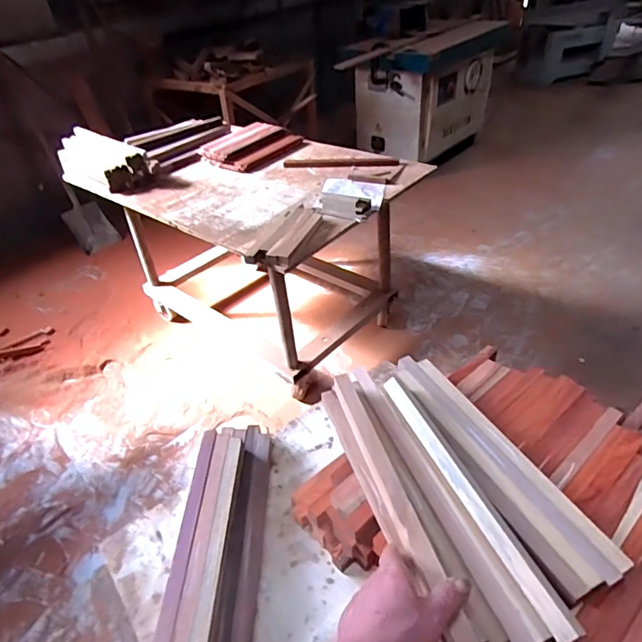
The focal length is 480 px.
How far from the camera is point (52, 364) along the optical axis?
79.67 inches

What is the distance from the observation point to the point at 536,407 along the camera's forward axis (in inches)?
27.76

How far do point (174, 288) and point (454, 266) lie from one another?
53.53 inches

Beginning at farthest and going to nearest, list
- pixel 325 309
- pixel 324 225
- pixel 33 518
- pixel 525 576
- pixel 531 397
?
1. pixel 325 309
2. pixel 33 518
3. pixel 324 225
4. pixel 531 397
5. pixel 525 576

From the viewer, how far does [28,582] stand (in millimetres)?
1364

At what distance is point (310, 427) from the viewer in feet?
2.68

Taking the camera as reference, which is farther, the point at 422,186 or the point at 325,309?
the point at 422,186

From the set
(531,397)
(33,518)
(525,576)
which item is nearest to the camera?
(525,576)

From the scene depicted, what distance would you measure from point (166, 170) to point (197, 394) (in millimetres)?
826

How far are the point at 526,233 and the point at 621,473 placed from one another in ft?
7.03

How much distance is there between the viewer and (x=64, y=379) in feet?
6.39

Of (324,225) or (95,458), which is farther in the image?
(95,458)

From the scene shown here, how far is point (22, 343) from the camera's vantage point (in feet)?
6.97

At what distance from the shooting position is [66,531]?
1.48 meters

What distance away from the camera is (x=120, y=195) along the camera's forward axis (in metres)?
1.66

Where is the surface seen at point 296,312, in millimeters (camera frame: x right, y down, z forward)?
(-108, -37, 2123)

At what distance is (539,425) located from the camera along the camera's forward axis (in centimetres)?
68.0

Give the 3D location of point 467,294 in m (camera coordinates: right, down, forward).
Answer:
(0.682, -0.121, 2.245)

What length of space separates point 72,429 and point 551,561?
68.22 inches

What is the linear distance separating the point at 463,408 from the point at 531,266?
186.8cm

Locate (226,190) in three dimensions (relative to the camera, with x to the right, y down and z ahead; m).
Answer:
(-0.324, -0.448, 1.646)

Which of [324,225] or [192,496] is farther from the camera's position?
[324,225]

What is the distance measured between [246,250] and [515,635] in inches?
40.18
